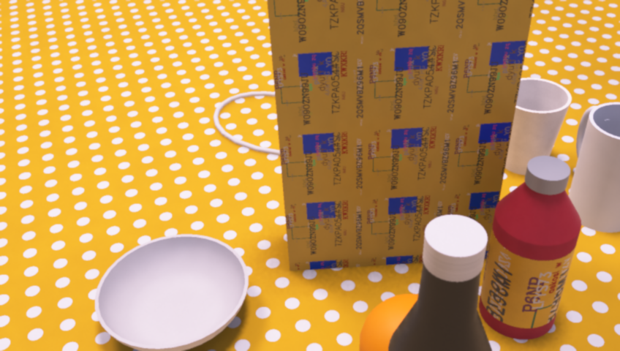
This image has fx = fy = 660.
the bowl seen at (172, 292) vs the bottle seen at (530, 252) nearer = the bottle
camera-to-mug seen at (598, 169) distance = 61.7cm
3D distance between the cup seen at (536, 125) and pixel (533, 72) = 25.3cm
pixel (575, 276) observed depth = 60.7cm
